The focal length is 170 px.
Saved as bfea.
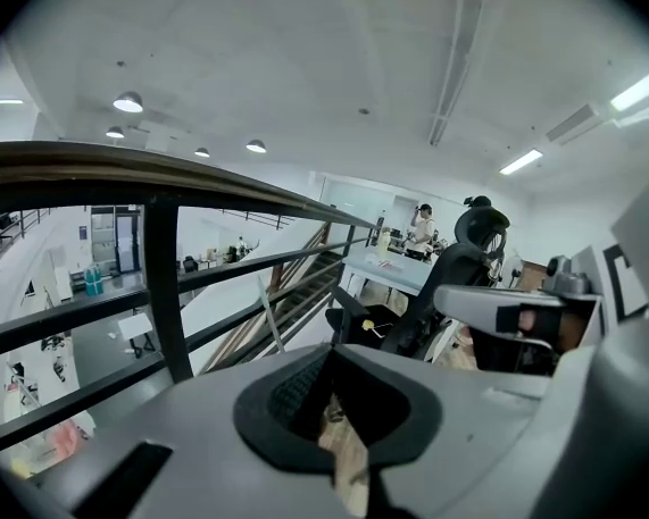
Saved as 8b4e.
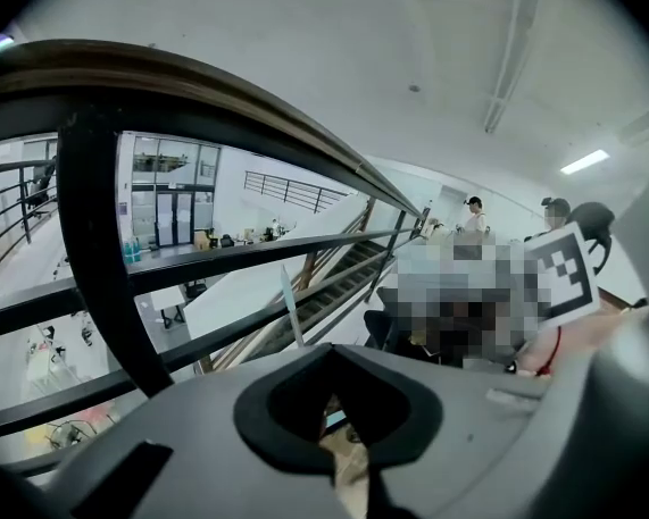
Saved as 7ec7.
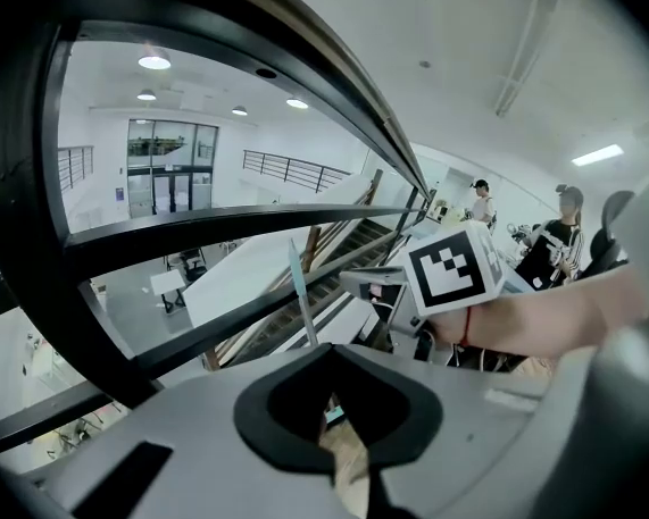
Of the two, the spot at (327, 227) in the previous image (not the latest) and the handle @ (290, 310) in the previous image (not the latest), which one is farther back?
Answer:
The farther one is the spot at (327, 227) in the previous image (not the latest).
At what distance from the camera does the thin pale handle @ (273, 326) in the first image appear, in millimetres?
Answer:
That's 605 mm.
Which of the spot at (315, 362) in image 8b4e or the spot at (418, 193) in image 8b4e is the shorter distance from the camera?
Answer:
Pretty sure it's the spot at (315, 362) in image 8b4e.
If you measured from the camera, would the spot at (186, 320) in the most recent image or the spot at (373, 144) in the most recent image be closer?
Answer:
It looks like the spot at (373, 144) in the most recent image is nearer.
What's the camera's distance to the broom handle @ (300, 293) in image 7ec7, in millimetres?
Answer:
Approximately 356 mm.
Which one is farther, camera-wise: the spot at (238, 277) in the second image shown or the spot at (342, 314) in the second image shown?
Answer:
Farther: the spot at (238, 277) in the second image shown
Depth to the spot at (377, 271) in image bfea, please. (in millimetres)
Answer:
It's about 965 mm away.
